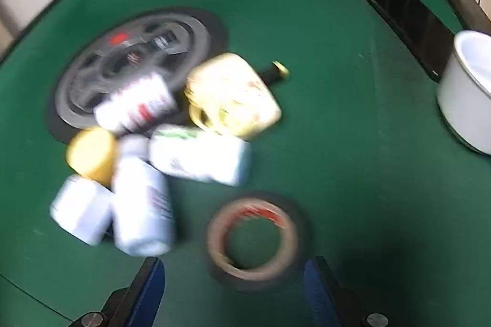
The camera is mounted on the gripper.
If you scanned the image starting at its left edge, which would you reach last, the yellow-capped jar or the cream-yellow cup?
the cream-yellow cup
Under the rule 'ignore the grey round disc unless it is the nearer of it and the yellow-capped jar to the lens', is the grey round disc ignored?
yes
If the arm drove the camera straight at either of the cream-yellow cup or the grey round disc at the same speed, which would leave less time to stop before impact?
the cream-yellow cup
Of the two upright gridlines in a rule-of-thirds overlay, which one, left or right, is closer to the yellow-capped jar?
left
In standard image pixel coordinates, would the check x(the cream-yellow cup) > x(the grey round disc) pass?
yes
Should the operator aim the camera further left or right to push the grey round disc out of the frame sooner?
right
